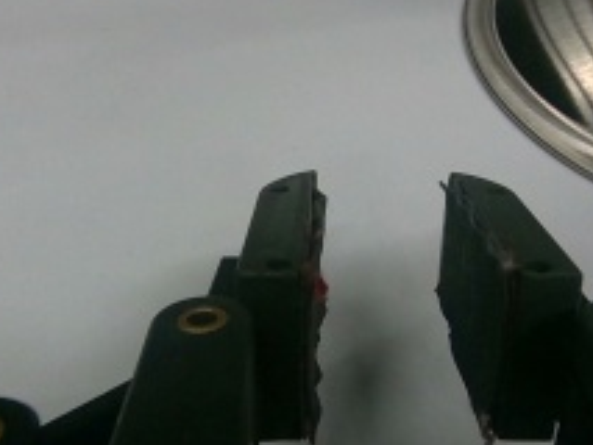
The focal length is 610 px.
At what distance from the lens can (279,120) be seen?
0.164 meters

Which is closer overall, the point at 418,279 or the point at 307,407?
the point at 307,407

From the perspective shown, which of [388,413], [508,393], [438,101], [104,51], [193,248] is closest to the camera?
[508,393]

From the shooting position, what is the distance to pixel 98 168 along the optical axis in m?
0.158

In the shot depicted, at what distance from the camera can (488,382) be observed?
7.3 cm

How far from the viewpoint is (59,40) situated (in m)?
0.191

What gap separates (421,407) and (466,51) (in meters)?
0.110

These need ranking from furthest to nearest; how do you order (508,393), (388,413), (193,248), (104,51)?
(104,51), (193,248), (388,413), (508,393)

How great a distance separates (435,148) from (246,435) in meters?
0.116

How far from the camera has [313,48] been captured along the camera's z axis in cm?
18.2

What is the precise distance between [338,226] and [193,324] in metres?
0.075

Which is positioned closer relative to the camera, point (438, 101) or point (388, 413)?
point (388, 413)

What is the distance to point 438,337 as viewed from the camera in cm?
12.3

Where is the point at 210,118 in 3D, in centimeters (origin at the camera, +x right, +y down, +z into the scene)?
(-2.3, -2.9, 16.6)

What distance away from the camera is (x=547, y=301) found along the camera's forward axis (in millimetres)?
67

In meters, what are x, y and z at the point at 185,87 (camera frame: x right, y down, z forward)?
(-0.032, -0.039, 0.174)

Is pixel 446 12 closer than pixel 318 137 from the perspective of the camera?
No

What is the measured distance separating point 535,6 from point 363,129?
7.2 centimetres

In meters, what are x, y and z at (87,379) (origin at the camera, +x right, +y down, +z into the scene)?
(-0.041, 0.031, 0.123)

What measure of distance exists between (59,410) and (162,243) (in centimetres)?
4.2

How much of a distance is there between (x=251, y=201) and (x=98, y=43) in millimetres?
81

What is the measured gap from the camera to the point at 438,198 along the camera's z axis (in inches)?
5.70

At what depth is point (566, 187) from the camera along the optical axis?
5.65 inches
